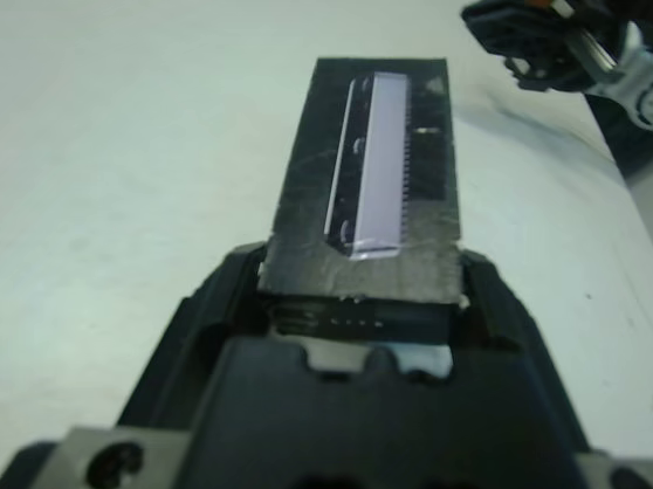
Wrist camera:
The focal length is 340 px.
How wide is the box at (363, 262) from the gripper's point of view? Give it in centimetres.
5.5
